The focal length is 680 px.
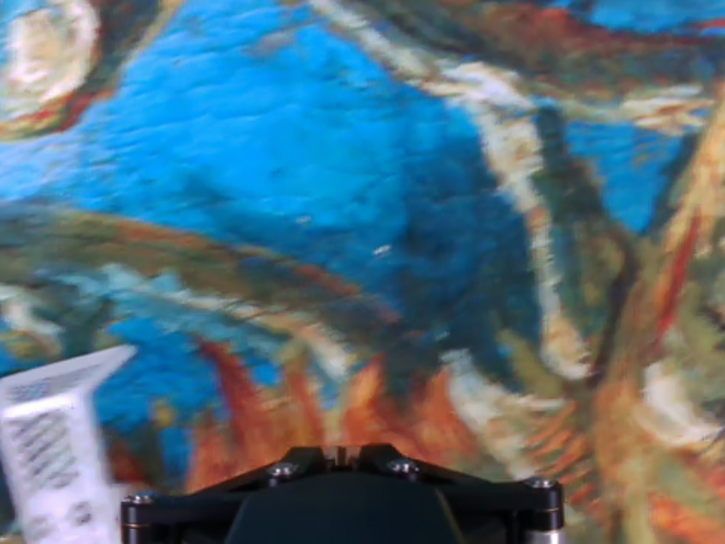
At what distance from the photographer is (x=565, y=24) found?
276 mm

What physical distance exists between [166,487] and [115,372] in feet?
0.177

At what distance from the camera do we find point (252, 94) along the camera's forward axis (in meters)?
0.271

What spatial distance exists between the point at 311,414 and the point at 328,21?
160mm

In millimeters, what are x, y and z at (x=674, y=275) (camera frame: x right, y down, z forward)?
(130, 2, 290)

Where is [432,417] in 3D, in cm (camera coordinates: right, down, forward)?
(3.0, 6.2, 29.1)

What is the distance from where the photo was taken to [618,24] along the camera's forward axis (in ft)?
0.908

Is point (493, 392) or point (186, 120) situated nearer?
point (186, 120)

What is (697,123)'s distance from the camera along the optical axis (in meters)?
0.283

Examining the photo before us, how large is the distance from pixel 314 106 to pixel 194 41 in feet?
0.174

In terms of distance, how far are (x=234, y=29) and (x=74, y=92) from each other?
68 mm

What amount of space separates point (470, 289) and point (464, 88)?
0.268 ft

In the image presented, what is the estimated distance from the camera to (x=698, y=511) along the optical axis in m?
0.302

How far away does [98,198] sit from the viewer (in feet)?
0.895

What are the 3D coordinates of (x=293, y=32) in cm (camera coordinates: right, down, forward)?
(-2.7, -9.4, 27.0)

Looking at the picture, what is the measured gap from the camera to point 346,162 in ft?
0.908

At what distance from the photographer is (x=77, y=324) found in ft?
0.914

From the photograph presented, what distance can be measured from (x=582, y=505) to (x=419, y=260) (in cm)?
13.0

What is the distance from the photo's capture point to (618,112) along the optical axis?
28.1cm
